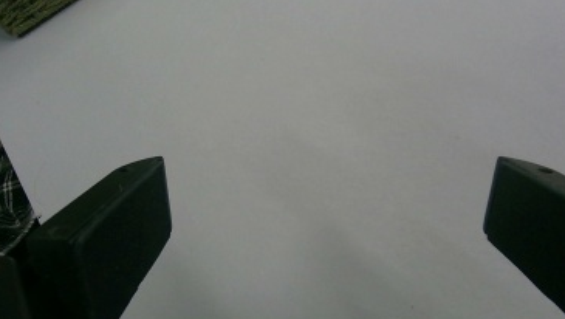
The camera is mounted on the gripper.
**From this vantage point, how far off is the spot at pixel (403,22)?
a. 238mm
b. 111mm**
a.

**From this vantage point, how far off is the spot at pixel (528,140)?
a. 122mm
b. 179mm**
b.

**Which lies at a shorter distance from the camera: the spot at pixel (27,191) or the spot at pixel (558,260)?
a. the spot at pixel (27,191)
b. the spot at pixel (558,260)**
b.

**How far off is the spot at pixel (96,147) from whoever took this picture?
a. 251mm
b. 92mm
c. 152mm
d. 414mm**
a.

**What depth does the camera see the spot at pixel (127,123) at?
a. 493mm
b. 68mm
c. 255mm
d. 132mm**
c.

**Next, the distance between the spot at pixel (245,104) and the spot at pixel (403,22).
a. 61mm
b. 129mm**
b.

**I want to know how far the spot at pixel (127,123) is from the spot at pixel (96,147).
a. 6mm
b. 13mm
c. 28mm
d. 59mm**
c.

